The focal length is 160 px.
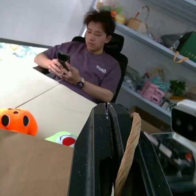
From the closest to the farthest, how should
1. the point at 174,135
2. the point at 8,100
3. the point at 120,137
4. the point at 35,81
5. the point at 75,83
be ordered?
the point at 120,137 < the point at 174,135 < the point at 8,100 < the point at 35,81 < the point at 75,83

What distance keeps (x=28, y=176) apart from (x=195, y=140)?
0.676 feet

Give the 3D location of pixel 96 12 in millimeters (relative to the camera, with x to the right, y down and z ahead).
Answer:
(-7, -544, 1023)

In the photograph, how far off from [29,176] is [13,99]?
29.5cm

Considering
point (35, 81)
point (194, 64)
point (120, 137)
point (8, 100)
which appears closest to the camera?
point (120, 137)

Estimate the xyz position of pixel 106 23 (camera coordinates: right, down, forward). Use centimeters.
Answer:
(5.0, -47.6, 102.6)

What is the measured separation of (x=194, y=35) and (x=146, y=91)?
0.588 meters

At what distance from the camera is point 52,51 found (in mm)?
1180

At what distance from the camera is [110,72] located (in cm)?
110.7

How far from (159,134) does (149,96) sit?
1370 millimetres

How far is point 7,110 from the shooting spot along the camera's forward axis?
295 mm

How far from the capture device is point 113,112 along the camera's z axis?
0.255ft

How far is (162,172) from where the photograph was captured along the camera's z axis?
0.057 meters

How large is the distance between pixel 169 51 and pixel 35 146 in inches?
55.58

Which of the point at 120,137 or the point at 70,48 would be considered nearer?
the point at 120,137

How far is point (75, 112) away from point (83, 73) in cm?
59.4

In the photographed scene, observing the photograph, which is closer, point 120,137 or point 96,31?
point 120,137

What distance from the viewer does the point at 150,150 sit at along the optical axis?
62mm

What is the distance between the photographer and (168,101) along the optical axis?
5.145 ft

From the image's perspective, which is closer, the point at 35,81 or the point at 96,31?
the point at 35,81

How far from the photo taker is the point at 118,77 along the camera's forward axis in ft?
3.737

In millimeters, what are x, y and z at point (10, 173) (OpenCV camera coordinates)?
(-93, 81, 166)

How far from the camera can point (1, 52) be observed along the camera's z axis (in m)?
0.654
